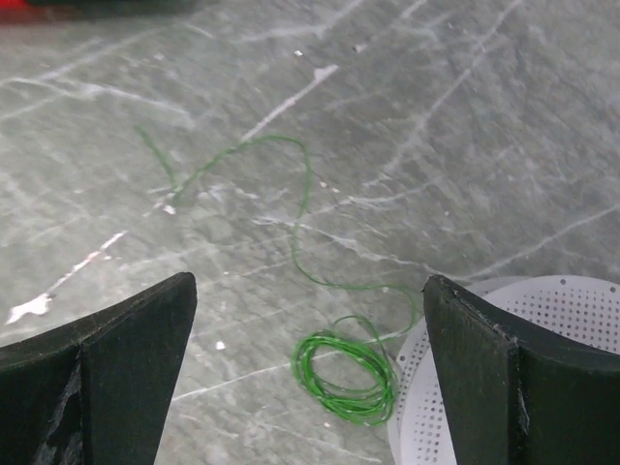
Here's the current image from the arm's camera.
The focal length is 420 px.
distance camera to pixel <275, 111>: 33.8 centimetres
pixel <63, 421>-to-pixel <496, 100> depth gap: 25.4 centimetres
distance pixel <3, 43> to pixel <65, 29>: 5.3 centimetres
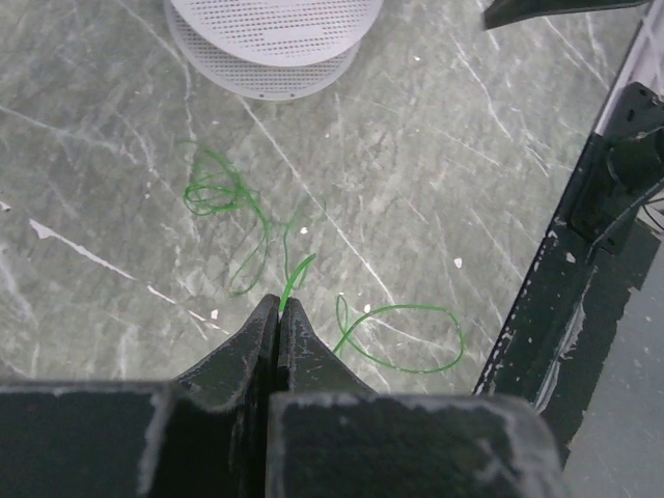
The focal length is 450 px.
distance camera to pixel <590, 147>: 51.8 centimetres
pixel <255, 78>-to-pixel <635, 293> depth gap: 7.7 centimetres
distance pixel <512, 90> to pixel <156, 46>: 37.4 centimetres
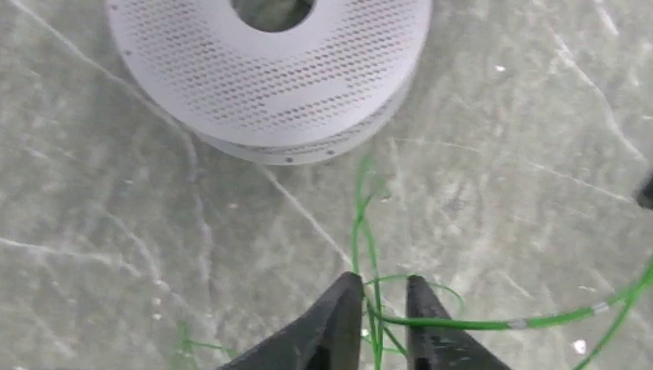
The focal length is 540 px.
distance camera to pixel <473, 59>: 40.7 centimetres
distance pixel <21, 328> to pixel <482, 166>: 34.4 centimetres
